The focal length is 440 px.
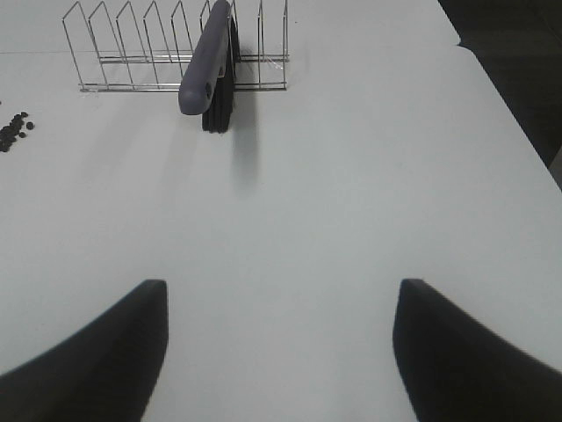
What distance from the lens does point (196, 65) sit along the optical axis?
43.4 centimetres

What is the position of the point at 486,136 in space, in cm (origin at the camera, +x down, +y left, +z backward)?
(-7.4, -25.7, -55.5)

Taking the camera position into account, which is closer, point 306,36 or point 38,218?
point 38,218

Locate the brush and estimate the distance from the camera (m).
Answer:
(212, 61), 0.452 m

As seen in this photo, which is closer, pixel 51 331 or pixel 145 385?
pixel 145 385

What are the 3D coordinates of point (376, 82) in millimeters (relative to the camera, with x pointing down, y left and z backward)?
(-167, -139, -646)

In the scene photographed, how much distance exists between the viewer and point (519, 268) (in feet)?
1.383

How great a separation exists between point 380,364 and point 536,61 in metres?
2.453

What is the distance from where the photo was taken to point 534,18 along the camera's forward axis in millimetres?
2630

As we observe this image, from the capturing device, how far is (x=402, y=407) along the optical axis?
33.9 centimetres

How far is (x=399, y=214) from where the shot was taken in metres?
0.470

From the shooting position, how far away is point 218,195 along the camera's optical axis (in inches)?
19.45

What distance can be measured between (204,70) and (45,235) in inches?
9.31

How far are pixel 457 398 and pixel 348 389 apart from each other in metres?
0.287

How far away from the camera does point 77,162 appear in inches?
21.13

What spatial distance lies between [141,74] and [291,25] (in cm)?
27.6

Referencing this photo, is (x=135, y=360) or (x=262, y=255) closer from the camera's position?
(x=135, y=360)

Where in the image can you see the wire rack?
(168, 48)

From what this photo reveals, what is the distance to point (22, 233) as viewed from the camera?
0.461m
